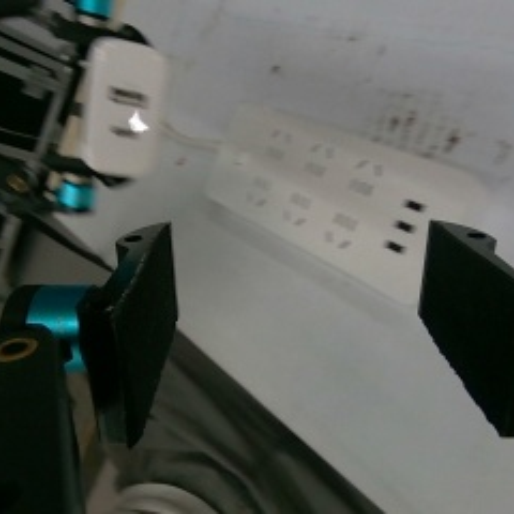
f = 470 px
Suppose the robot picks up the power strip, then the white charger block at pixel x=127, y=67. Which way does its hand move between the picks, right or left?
left
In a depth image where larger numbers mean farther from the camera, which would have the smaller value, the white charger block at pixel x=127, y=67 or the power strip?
the white charger block
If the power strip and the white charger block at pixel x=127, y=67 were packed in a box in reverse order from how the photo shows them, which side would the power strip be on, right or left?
left
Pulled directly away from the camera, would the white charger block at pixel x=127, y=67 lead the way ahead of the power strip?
no
